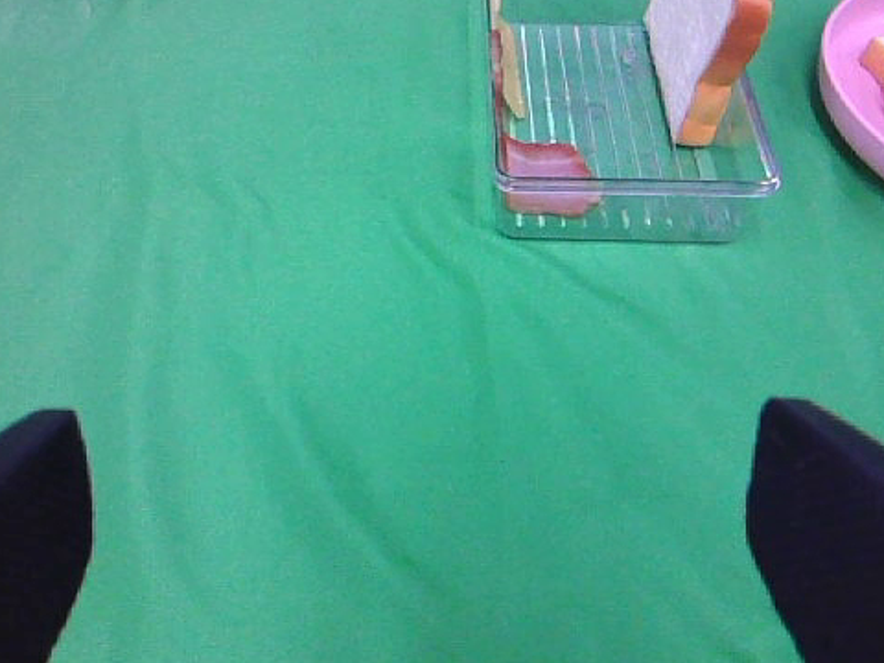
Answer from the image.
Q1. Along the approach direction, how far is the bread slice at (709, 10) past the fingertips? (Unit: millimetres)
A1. For the fingertips to be even with the bread slice at (709, 10), the arm must advance 368 millimetres.

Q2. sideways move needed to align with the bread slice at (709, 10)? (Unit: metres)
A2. Laterally, the bread slice at (709, 10) lies away from the gripper tips by 0.153 metres to the right.

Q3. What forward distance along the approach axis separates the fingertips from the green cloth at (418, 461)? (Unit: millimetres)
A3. The approach depth from the fingertips to the green cloth at (418, 461) is about 222 millimetres.

